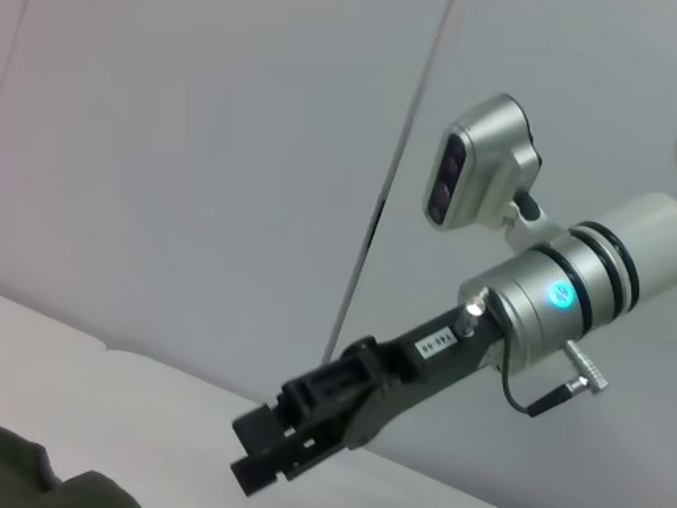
* **straight-line distance point column 597, row 124 to point column 355, row 72 (cm):** 21.2
* **point column 508, row 16 distance to camera (cm):** 80.6
* **point column 51, row 146 observed depth (cm):** 92.4
* **point column 355, row 72 z-depth (cm):** 84.2
* **point column 508, row 3 observed depth (cm):** 80.7
* **distance camera to point column 179, row 301 (cm):** 88.4
